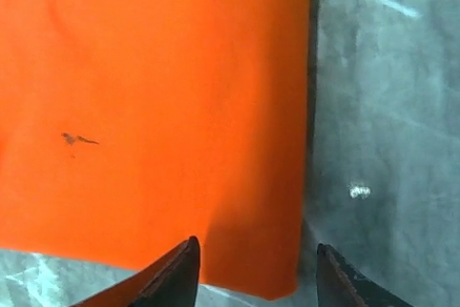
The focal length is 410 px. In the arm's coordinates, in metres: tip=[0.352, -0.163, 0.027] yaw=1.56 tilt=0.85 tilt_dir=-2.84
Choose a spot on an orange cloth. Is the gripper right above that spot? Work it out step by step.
Orange cloth: pixel (122, 113)
Spot straight below the gripper: (265, 247)
Offset right in the picture ≈ -0.059 m
Offset up in the picture ≈ 0.051 m
Picture right, in the arm's axes = (cos(yaw), sin(yaw)) = (cos(1.56), sin(1.56)) = (0.011, 1.000)
Picture up, in the arm's axes = (-sin(yaw), cos(yaw)) = (-1.000, 0.011)
Move = offset right · picture right + offset up · picture up = -0.059 · (0.011, 1.000) + 0.051 · (-1.000, 0.011) = (-0.052, -0.058) m
Goal = tip + move = (0.352, -0.163) + (-0.052, -0.058) = (0.300, -0.221) m
Distance to move = √((-0.052)² + (-0.058)²) = 0.078 m
Lined up (within 0.02 m)? 0.078 ≥ 0.02, so no
